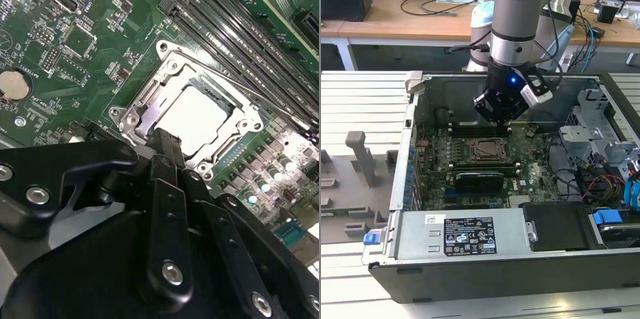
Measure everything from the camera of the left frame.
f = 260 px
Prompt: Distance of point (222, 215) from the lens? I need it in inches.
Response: 3.9 in.

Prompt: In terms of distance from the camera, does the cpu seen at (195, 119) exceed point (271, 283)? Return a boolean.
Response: True

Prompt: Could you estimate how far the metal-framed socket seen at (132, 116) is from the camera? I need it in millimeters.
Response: 190 mm.

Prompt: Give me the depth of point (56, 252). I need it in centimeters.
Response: 6.2 cm.

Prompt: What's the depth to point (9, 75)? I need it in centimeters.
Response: 16.8 cm.

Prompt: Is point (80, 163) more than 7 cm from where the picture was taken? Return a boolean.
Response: True

